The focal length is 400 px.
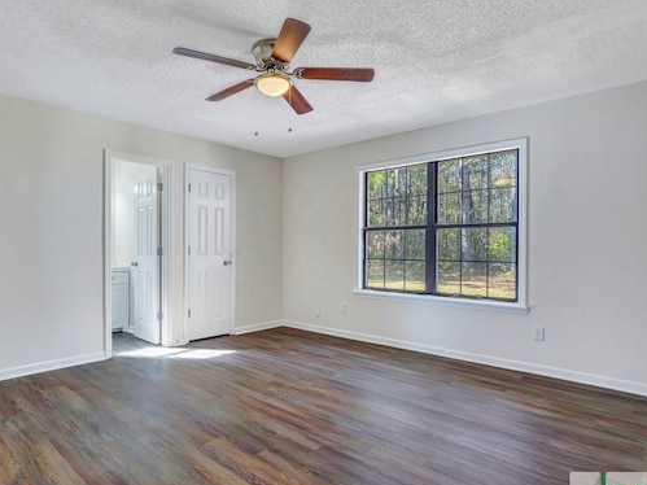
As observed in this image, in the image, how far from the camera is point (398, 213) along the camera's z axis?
488 cm

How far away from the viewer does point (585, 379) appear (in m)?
3.62

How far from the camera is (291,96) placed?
2.96m

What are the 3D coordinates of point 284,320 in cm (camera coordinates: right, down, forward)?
(-60, 118, 591)

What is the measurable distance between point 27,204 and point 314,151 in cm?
346

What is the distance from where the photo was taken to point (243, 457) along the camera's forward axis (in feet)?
7.11

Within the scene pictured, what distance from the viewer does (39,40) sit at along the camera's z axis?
244cm

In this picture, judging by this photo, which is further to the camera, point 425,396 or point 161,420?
point 425,396

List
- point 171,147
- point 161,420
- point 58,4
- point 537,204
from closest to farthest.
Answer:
point 58,4, point 161,420, point 537,204, point 171,147

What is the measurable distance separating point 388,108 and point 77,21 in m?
2.63

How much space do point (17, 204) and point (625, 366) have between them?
5.35 m

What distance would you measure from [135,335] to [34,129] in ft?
8.91

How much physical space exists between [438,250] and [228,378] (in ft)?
8.60

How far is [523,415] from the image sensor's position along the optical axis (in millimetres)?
2891

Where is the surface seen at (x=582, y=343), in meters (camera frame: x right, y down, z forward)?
(2.23, 0.88, 3.65)

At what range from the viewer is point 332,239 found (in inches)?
211

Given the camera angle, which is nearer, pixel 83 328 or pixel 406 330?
pixel 83 328

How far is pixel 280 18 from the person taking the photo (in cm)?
232

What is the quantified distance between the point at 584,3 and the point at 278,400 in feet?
10.3

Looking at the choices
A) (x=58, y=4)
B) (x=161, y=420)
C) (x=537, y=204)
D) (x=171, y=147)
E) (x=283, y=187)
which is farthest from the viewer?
(x=283, y=187)

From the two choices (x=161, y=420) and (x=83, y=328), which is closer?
(x=161, y=420)

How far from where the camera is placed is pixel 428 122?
4.38 metres

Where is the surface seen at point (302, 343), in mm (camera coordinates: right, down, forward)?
(-267, 1238, 4863)
